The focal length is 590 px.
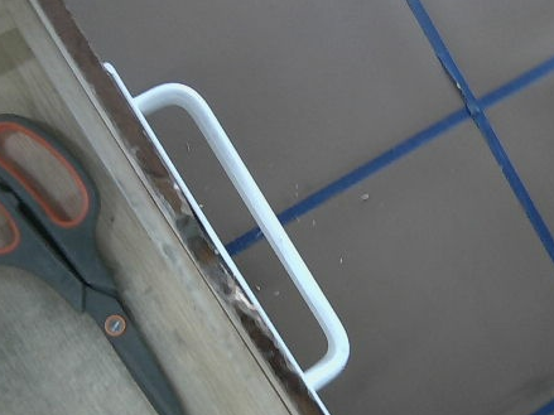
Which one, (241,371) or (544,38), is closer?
(241,371)

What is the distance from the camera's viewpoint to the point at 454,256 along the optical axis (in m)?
0.461

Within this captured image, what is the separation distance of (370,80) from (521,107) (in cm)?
12.7

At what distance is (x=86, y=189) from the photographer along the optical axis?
0.297 metres

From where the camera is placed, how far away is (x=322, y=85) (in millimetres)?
452

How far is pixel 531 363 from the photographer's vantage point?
466mm

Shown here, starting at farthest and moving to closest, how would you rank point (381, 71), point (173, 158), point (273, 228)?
point (381, 71) → point (173, 158) → point (273, 228)

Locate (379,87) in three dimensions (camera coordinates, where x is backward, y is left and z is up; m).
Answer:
(-0.459, -0.079, 0.092)

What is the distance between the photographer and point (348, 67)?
45.6 centimetres

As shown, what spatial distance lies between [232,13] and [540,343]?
13.93 inches

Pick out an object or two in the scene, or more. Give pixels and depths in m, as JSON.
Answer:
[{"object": "scissors", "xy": [53, 254], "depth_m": 0.287}, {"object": "white bar handle", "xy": [282, 244], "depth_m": 0.289}]

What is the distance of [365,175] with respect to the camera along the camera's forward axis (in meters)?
0.454

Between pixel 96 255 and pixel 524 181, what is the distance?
343mm

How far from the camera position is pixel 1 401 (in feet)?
0.933

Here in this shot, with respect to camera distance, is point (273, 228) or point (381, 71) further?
point (381, 71)

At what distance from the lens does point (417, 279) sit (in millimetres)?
455

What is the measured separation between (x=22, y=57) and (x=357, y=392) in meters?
0.324

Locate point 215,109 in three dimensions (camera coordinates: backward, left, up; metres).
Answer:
(-0.438, 0.046, 0.073)
